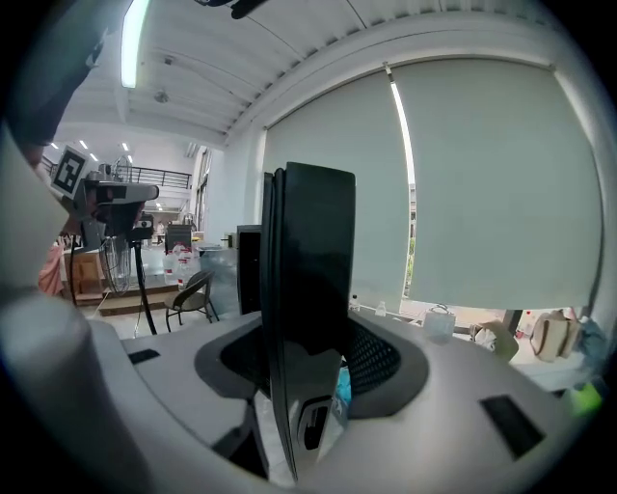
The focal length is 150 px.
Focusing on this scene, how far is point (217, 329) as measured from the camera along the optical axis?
0.067 meters

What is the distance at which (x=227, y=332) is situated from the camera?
0.067 meters

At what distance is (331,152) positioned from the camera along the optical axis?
1.185m

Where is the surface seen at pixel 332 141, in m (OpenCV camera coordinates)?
(0.189, -0.911, 1.174)

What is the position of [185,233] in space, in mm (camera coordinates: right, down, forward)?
(-2462, -163, 2343)

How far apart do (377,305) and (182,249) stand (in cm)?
288.4

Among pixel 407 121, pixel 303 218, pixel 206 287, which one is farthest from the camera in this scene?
pixel 206 287

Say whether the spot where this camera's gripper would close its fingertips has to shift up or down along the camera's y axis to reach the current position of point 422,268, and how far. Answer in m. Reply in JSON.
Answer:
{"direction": "down", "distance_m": 0.120}

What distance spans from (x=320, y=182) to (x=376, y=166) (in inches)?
43.94

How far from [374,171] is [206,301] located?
1.758 m

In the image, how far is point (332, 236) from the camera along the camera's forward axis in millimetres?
84

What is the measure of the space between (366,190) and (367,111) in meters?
0.716

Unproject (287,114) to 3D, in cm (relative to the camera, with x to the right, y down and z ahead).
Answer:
(-30.5, -164.6, 153.0)

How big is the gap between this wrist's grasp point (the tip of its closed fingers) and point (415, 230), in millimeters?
979

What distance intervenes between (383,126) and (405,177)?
1.491ft

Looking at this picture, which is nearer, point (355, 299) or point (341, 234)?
point (341, 234)

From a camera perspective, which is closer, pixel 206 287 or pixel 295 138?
pixel 206 287

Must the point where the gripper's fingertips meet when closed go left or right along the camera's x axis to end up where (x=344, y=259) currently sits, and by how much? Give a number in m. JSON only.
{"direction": "right", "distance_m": 0.027}

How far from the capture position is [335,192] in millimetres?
83

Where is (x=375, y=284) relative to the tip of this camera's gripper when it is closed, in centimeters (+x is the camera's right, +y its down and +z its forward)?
(47.1, 25.7, 87.7)

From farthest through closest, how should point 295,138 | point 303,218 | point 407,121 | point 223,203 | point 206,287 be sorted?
1. point 223,203
2. point 295,138
3. point 206,287
4. point 407,121
5. point 303,218

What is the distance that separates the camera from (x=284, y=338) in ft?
0.272

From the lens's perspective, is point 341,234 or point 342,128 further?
point 342,128

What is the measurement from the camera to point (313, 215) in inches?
3.17

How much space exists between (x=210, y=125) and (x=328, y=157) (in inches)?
97.69

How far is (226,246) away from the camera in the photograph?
6.167 ft

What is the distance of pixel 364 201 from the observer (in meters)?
1.026
